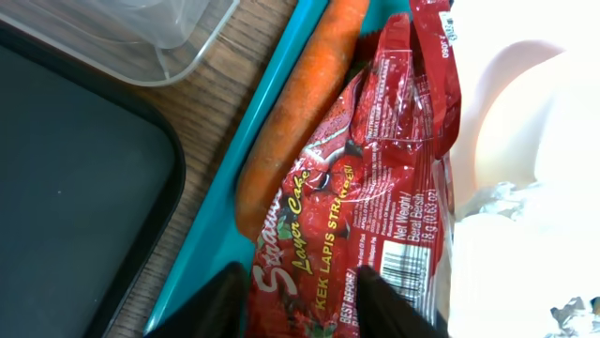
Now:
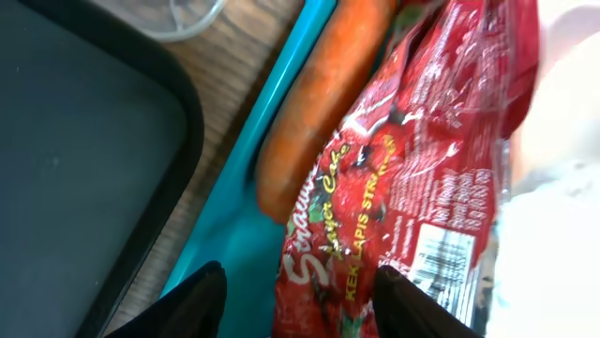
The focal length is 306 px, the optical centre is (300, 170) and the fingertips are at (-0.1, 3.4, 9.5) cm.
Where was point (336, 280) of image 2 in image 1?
[304, 291]
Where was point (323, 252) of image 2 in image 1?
[293, 267]
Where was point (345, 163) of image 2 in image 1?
[308, 188]
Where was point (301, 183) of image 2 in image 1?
[269, 204]
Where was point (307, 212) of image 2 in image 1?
[276, 230]
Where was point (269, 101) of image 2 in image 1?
[245, 136]
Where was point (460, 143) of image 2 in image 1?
[411, 168]
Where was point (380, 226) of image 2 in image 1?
[345, 243]
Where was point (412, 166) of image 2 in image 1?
[370, 190]
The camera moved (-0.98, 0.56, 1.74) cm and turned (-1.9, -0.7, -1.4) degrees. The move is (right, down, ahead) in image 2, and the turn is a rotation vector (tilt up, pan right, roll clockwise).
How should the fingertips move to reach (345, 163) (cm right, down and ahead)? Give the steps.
Match in image 1: (308, 188)
Lens distortion: small
Corrected for the turn = (308, 188) rotated by (1.9, 0.7, 1.4) degrees = (311, 178)
Parallax in x = 311 - 345 = -34 px
Pixels from centre = 311 - 300 = 11 px
Depth = (focal length * move right - pixels from centre * move ahead) / parallax = (306 * (-0.98) - 11 * 1.74) / (-34) = (-299.88 - 19.14) / (-34) = -319.02 / (-34) = 9.4 cm
Right of the camera = (x - centre x) * depth / focal length = (345 - 300) * 9.4 / 306 = 1.4 cm
Down from the camera = (y - centre y) * depth / focal length = (163 - 170) * 9.4 / 306 = -0.2 cm
From the fingertips = (right, down, depth) - fingertips = (1.4, -0.2, 9.4) - (-0.1, 3.4, 9.5) = (1.5, -3.6, -0.1) cm
Is that point where the fingertips would close? no
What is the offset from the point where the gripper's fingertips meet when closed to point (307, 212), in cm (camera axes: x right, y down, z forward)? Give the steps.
Match in image 1: (276, 230)
Lens distortion: small
Corrected for the turn = (276, 230) rotated by (1.9, 0.7, 1.4) degrees = (279, 219)
Parallax in x = 279 - 307 = -28 px
Pixels from centre = 279 - 300 = -21 px
Depth = (focal length * move right - pixels from centre * move ahead) / parallax = (306 * (-0.98) - (-21) * 1.74) / (-28) = (-299.88 - (-36.54)) / (-28) = -263.34 / (-28) = 9.4 cm
Right of the camera = (x - centre x) * depth / focal length = (307 - 300) * 9.4 / 306 = 0.2 cm
Down from the camera = (y - centre y) * depth / focal length = (212 - 170) * 9.4 / 306 = 1.3 cm
From the fingertips = (right, down, depth) - fingertips = (0.2, 1.3, 9.4) - (-0.1, 3.4, 9.5) = (0.3, -2.1, -0.1) cm
Is that point where the fingertips would close? no
